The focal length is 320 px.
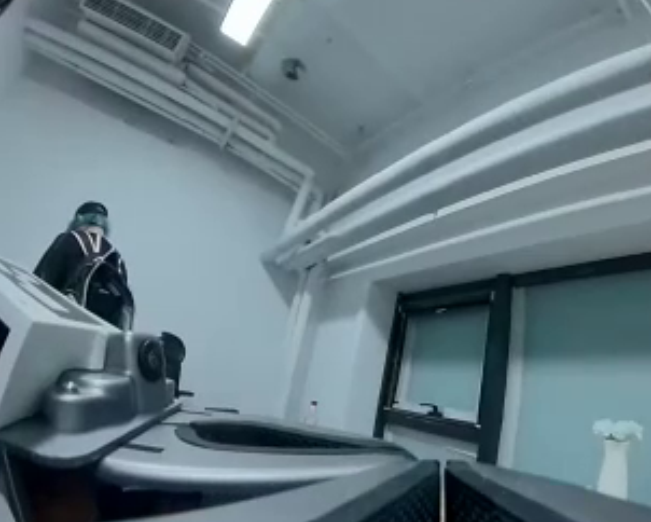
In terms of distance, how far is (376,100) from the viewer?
2547 millimetres

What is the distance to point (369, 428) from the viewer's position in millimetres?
2028

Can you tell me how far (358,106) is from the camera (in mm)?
2668

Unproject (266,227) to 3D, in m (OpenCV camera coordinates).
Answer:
(-0.508, -0.284, 2.940)

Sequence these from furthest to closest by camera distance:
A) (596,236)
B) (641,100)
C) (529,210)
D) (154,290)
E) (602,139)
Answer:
(154,290) → (529,210) → (596,236) → (602,139) → (641,100)

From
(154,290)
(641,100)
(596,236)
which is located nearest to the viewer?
(641,100)

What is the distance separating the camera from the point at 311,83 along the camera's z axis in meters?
2.622

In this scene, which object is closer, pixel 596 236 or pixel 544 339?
pixel 596 236

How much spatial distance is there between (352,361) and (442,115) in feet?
6.115

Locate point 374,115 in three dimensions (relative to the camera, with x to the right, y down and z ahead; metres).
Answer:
(0.348, -1.227, 2.688)

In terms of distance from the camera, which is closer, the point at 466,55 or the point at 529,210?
the point at 529,210

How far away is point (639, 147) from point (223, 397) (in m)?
2.885

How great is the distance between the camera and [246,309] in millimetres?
2698

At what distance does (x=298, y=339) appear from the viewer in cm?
262.3

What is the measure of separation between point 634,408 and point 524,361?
61.2cm

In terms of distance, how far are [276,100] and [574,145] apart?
8.275 ft

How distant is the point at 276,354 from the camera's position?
2.708 meters

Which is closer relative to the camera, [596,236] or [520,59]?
[596,236]

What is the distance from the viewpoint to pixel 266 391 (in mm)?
2572

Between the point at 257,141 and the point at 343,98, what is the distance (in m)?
0.766

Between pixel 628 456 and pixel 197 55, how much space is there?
137.78 inches

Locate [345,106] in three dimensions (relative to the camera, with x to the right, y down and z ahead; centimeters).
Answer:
(11.4, -129.0, 271.6)

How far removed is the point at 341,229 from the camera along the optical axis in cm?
213.6
